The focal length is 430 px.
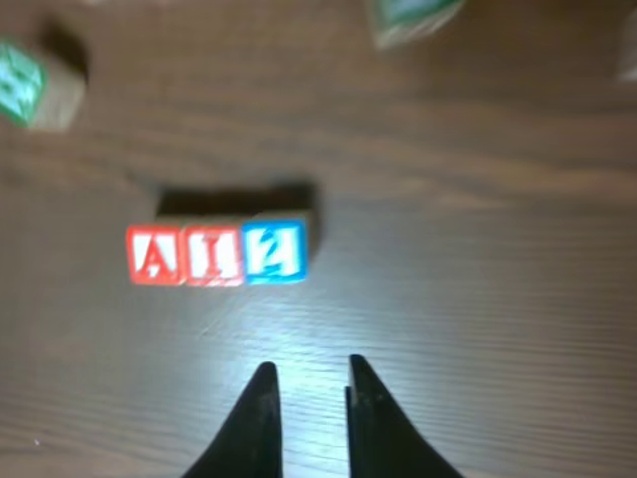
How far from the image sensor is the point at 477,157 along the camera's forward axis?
21.5 centimetres

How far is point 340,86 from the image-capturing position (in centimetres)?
21.5

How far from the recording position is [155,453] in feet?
0.902

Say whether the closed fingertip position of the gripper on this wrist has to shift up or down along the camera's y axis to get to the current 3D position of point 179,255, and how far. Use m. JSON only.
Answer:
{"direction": "up", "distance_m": 0.026}

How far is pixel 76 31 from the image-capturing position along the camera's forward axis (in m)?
0.224

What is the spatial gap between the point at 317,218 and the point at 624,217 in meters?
0.150

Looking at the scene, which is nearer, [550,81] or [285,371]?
[550,81]

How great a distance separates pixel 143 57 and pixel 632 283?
276 mm

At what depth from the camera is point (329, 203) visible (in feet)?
0.749

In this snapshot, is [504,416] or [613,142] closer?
[613,142]

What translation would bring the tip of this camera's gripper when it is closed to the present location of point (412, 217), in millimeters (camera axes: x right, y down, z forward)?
(52, -46, 130)

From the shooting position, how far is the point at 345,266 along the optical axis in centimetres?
23.4

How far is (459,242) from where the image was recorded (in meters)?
0.225

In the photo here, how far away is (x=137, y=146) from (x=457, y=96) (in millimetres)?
170

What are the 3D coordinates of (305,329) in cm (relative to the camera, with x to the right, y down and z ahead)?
(-0.7, 5.2, 24.5)

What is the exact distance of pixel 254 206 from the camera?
9.17 inches

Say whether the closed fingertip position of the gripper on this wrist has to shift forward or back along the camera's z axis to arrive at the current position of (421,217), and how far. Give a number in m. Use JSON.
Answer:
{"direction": "forward", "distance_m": 0.130}

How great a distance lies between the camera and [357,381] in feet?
0.264

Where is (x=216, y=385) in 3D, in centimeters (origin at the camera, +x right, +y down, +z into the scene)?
(-6.2, 8.9, 25.9)

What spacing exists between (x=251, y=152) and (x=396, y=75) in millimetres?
82

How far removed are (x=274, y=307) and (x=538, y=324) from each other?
141 mm

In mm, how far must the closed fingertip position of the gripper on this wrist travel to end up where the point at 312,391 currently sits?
167

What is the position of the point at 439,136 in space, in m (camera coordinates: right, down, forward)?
(0.060, -0.051, 0.215)

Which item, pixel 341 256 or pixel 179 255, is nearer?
pixel 179 255

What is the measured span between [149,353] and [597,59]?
0.932 feet
